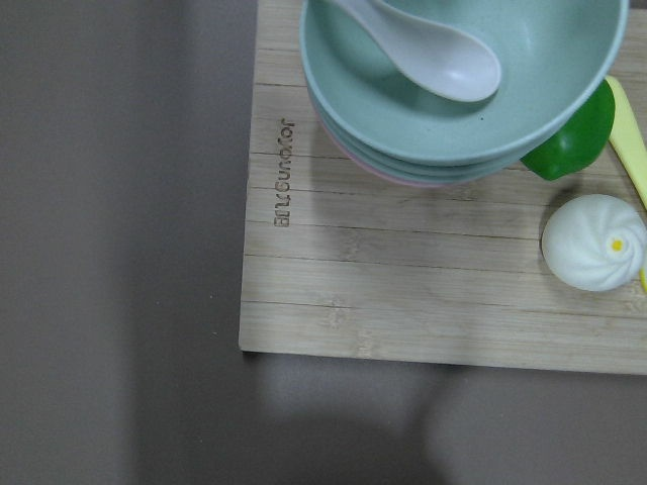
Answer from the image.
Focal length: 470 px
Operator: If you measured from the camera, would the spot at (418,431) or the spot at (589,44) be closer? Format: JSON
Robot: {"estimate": "spot at (589,44)"}
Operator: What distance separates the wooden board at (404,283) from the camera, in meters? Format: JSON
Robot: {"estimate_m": 0.312}
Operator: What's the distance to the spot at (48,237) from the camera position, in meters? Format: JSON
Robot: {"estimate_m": 0.323}
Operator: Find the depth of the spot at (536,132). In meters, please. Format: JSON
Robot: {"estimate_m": 0.190}
